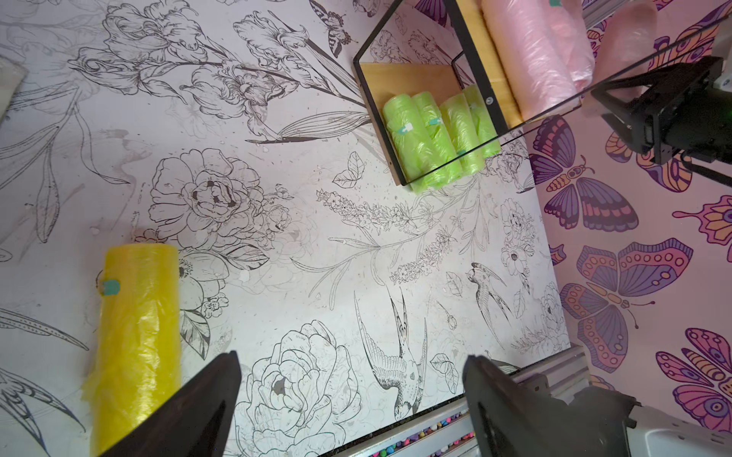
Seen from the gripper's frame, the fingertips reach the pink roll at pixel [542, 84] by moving 19cm right, 9cm up and 23cm forward.
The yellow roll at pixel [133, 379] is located 18cm from the end effector's fingertips.
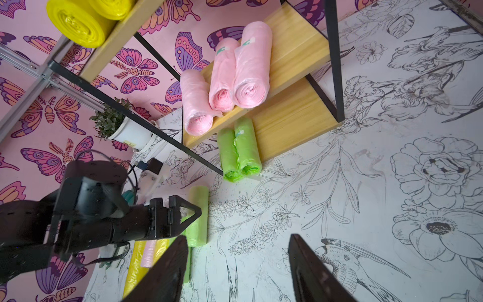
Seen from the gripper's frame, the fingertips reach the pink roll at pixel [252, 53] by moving 2cm right, 9cm up and 22cm forward.
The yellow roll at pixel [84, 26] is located 27cm from the end effector's fingertips.
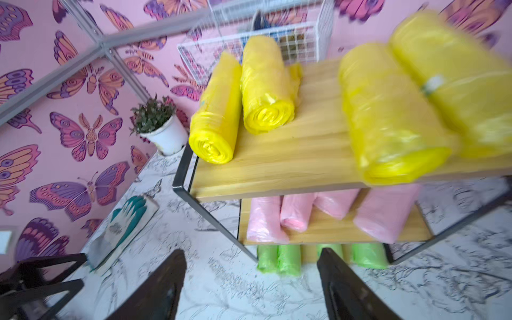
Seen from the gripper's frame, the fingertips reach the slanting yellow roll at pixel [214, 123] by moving 4cm left, 4cm up and 11cm forward.
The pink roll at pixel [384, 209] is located 24cm from the end effector's fingertips.
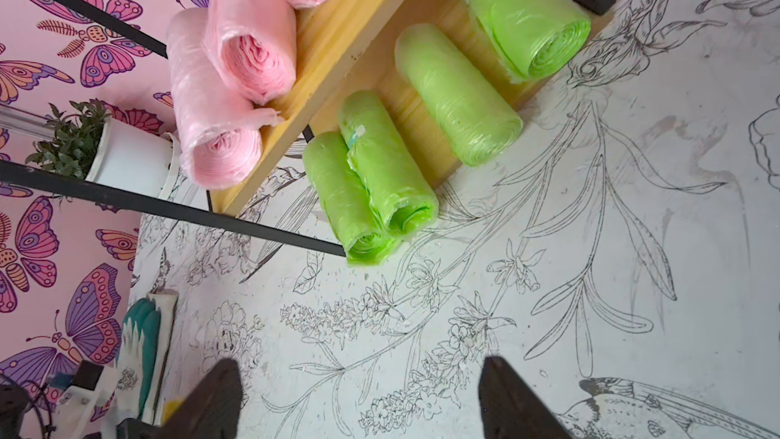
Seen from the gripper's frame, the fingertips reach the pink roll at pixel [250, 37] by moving 6cm left, 5cm up and 16cm forward.
